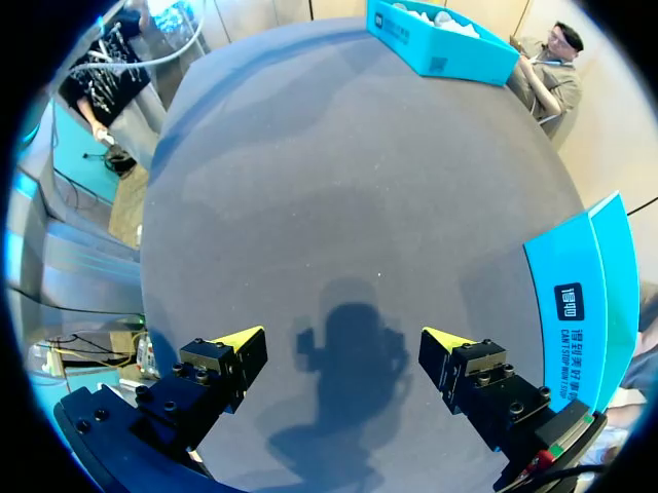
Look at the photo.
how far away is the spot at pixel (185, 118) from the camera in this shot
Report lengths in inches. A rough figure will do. about 14 inches
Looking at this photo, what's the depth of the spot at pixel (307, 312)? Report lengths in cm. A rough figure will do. about 25 centimetres
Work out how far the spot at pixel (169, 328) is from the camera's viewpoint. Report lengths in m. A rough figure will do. about 0.24 metres
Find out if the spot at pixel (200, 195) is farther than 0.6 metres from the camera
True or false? false
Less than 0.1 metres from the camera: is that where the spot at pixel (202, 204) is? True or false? false
